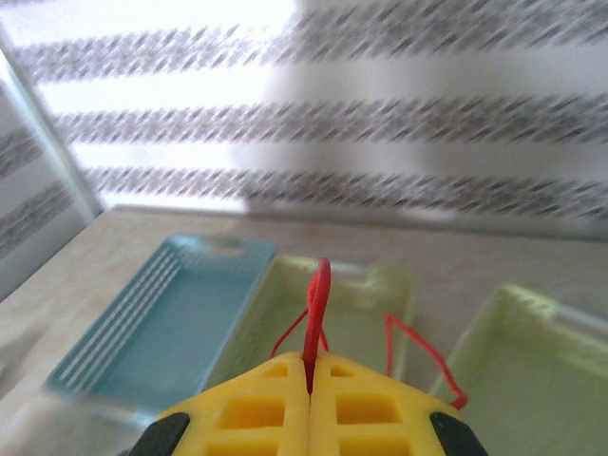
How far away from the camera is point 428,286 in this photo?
0.584 metres

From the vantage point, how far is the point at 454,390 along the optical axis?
420 millimetres

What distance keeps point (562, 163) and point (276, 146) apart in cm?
46.3

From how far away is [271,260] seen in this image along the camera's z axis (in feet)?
1.844

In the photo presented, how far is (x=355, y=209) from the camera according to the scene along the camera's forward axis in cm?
72.5

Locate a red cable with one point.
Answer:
(317, 294)

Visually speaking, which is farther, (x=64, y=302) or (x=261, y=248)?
(x=64, y=302)

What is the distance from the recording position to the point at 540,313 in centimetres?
44.8

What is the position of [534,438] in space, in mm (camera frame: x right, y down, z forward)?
(246, 220, 395)

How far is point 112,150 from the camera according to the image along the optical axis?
0.824 m

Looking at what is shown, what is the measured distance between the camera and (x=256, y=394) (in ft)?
0.232

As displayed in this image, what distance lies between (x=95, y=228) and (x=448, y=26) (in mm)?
821

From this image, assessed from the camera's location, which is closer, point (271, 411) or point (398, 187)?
point (271, 411)

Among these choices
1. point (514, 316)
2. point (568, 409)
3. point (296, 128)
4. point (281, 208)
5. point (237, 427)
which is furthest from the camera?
point (281, 208)

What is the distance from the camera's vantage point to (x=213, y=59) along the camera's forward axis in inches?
24.46

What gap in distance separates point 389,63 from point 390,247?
30.1cm

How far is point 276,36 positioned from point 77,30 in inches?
15.03

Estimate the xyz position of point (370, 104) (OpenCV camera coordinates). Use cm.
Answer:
(10.6, -20.1, 59.0)
